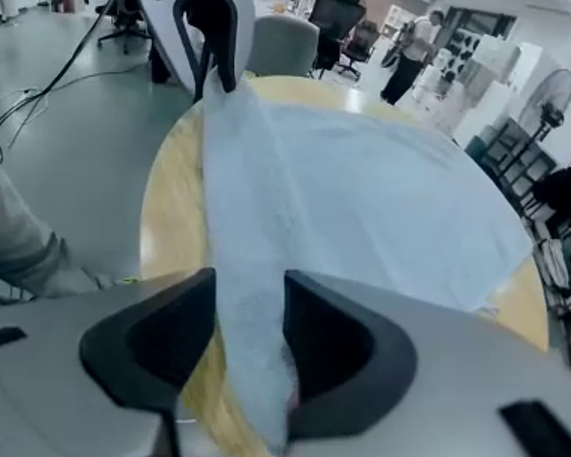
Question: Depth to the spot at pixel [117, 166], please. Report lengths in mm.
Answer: 1020 mm

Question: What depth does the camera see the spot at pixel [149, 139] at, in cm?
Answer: 117.4 cm

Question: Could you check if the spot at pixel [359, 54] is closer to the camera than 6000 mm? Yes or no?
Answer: Yes

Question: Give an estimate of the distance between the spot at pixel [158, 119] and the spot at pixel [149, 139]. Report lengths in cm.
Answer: 20.7 cm

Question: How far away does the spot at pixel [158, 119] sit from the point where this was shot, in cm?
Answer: 126.2 cm

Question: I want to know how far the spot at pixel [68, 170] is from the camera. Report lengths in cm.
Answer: 87.7 cm

